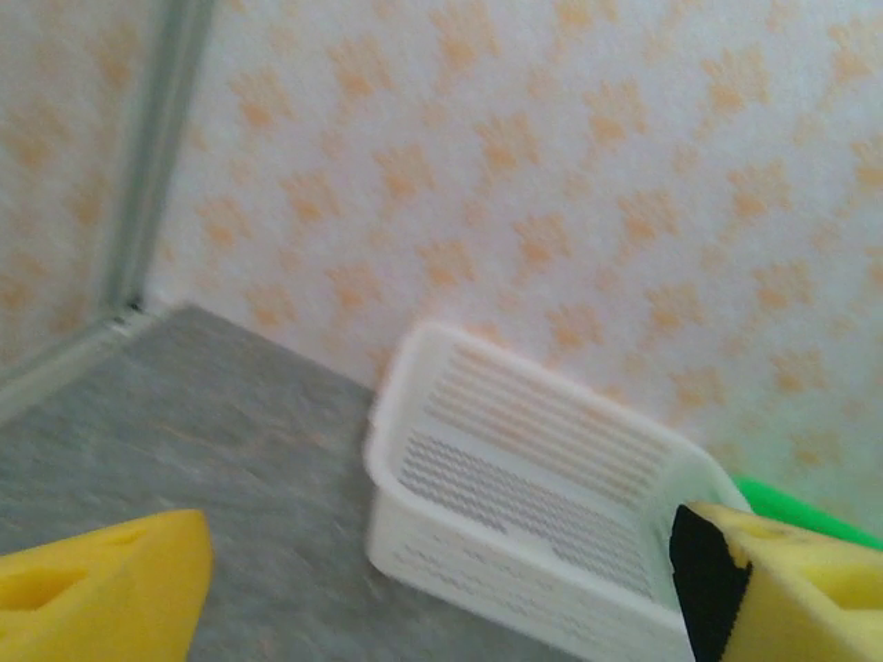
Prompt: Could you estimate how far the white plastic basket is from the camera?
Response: 52.5 centimetres

